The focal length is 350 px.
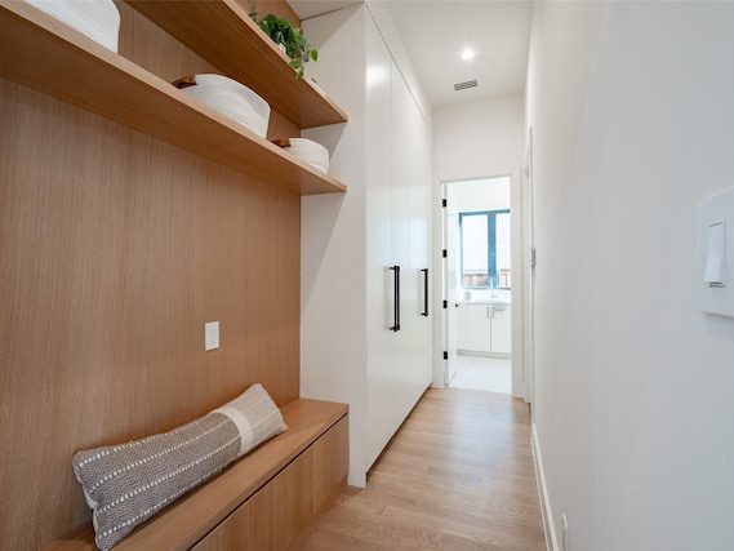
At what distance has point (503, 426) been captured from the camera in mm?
2872

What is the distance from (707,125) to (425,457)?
2.41m

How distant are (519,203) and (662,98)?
3277mm

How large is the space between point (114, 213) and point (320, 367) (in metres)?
1.34

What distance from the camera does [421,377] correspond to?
10.9 feet

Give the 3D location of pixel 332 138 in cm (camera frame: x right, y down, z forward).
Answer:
(-21, -82, 211)

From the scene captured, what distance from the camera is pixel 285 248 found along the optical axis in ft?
6.59

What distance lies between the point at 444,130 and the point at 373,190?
2.17m

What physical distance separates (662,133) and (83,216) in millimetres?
1388

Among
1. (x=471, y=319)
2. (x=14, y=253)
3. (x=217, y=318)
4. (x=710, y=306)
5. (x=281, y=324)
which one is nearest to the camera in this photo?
(x=710, y=306)

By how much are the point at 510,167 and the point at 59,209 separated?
3.63m

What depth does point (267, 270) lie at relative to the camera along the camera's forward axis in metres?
1.85

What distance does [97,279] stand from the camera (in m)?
1.08

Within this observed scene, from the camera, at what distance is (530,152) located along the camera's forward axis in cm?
250

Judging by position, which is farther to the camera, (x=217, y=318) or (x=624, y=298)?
(x=217, y=318)

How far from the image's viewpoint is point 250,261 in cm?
172

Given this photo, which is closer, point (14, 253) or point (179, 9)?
point (14, 253)

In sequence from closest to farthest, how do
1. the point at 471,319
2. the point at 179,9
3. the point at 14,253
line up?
the point at 14,253 → the point at 179,9 → the point at 471,319

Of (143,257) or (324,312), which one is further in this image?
(324,312)

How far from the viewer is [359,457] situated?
204cm

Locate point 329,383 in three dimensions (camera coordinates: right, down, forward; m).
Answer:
(-0.22, 0.64, 2.08)

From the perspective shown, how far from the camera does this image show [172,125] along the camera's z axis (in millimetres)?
1161

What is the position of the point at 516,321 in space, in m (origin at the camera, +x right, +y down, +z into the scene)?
(1.53, 0.48, 3.66)
